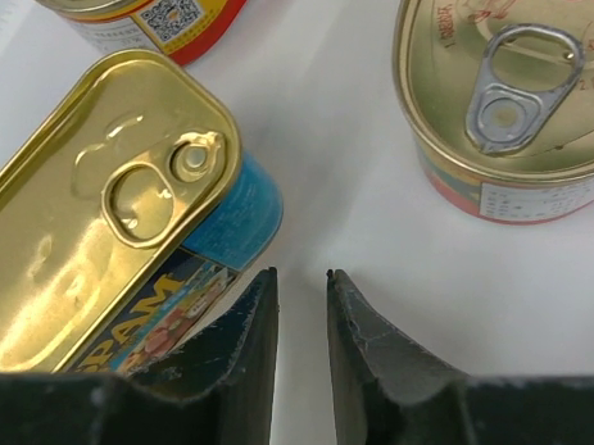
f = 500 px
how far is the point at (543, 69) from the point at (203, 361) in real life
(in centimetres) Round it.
9
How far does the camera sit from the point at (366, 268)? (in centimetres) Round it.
15
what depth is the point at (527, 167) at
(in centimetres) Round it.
11
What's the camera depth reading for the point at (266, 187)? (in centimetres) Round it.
13
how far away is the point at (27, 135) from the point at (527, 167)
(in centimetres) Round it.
18
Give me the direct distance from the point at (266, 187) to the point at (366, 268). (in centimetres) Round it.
4
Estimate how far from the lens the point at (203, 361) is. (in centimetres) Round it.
8
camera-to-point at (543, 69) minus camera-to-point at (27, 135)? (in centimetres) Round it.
-9
